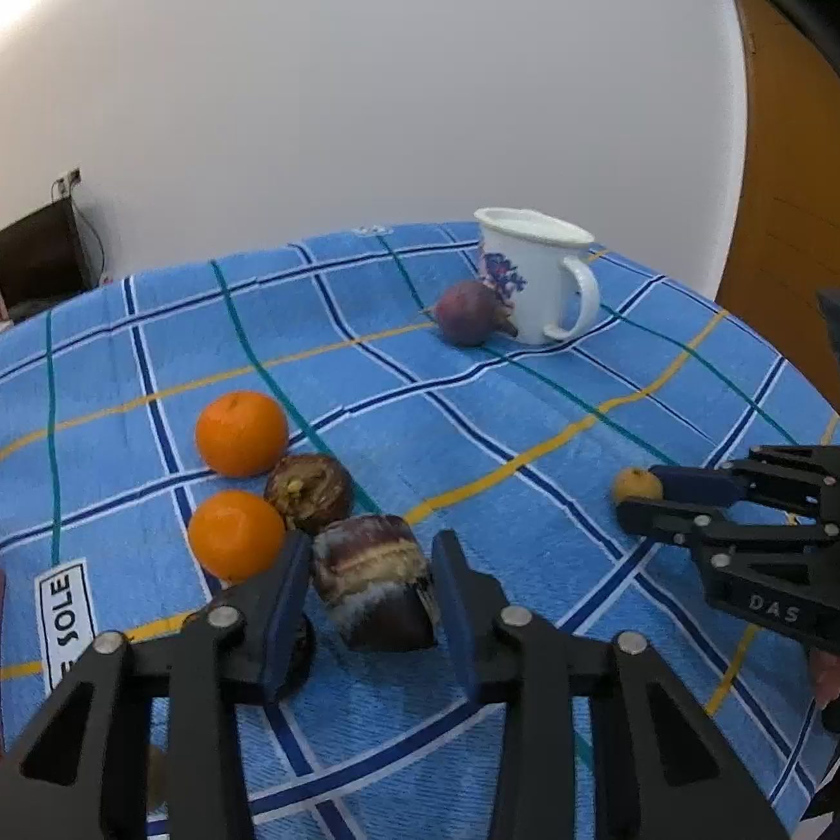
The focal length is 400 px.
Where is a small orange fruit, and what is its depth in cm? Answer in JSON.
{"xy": [243, 430], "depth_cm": 17.6}
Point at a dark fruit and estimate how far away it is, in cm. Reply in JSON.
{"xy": [308, 488], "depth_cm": 15.9}
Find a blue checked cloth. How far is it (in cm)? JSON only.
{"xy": [380, 747], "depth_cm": 9.9}
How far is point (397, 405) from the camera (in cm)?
22.6
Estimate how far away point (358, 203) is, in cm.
104.5
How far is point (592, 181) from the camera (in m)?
0.833
